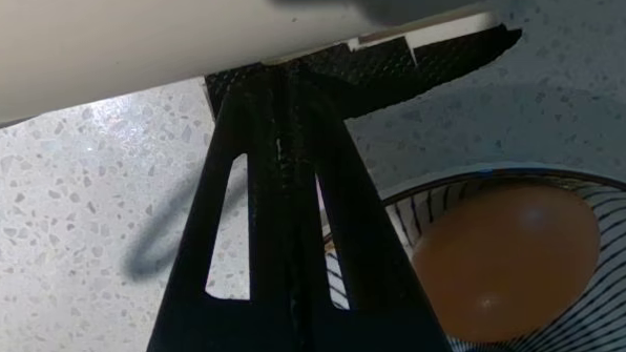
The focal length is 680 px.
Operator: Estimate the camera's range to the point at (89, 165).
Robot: 23.1 cm
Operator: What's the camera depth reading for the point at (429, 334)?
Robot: 8.2 cm
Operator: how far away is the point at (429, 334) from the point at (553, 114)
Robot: 17.7 cm
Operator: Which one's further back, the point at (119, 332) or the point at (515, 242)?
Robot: The point at (119, 332)
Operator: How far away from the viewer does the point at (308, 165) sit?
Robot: 10.3 cm
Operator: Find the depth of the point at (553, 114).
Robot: 24.1 cm
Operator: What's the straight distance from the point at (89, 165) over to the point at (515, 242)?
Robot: 14.0 cm
